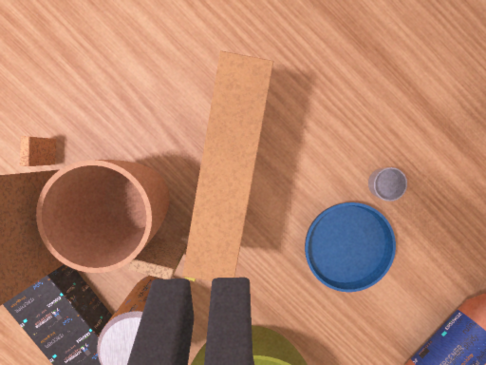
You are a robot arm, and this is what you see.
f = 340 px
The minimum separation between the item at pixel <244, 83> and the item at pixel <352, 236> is 8 centimeters.
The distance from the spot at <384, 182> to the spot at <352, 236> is 8 centimeters.
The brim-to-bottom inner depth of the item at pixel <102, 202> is 12 centimeters.
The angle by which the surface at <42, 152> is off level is 90 deg.
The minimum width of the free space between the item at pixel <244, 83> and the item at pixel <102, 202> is 3 centimeters.
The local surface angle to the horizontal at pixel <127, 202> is 0 deg.
